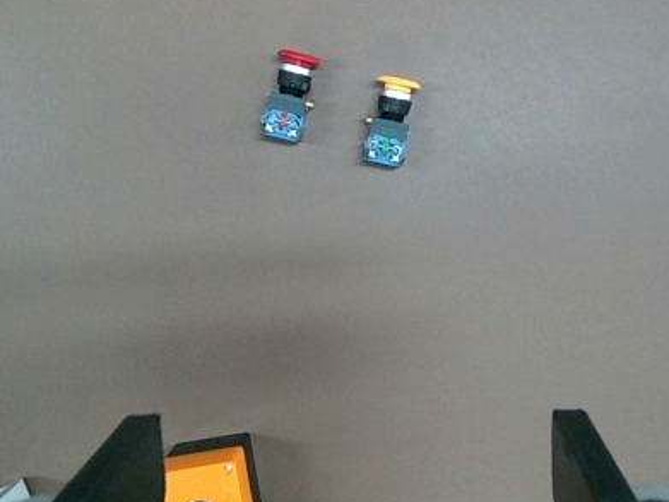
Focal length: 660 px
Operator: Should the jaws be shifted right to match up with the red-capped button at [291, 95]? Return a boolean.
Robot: false
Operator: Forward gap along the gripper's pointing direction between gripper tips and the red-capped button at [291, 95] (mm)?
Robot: Close to 426 mm.
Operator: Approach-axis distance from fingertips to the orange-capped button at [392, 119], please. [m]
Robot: 0.430 m more.
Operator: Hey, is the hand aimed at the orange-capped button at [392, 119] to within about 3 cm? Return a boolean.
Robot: false
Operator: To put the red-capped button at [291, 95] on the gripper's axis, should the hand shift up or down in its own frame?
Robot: Move up.
